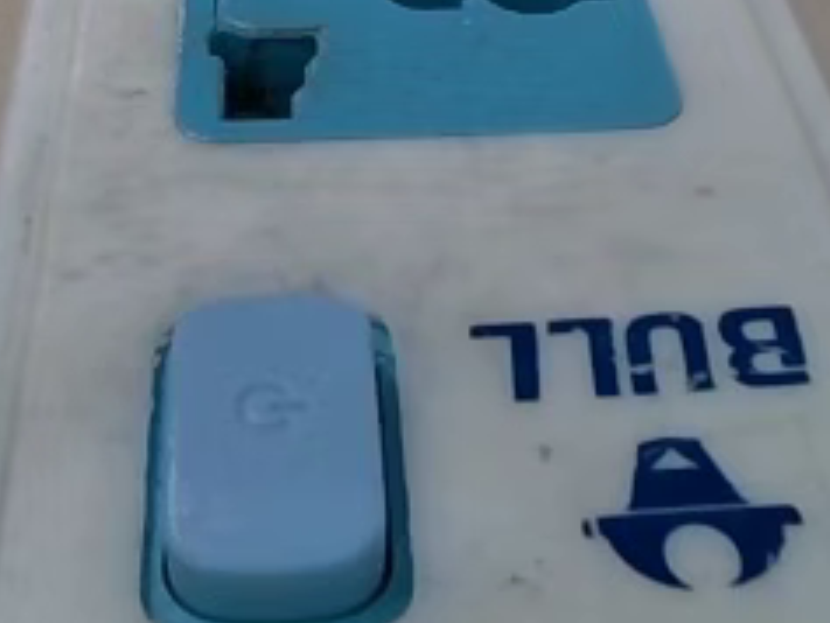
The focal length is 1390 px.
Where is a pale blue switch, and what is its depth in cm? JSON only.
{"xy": [271, 418], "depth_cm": 6.7}
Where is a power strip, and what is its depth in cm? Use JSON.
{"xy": [443, 260], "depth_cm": 7.6}
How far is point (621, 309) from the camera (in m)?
0.073
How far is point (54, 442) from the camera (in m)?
0.068
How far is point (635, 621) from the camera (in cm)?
6.2
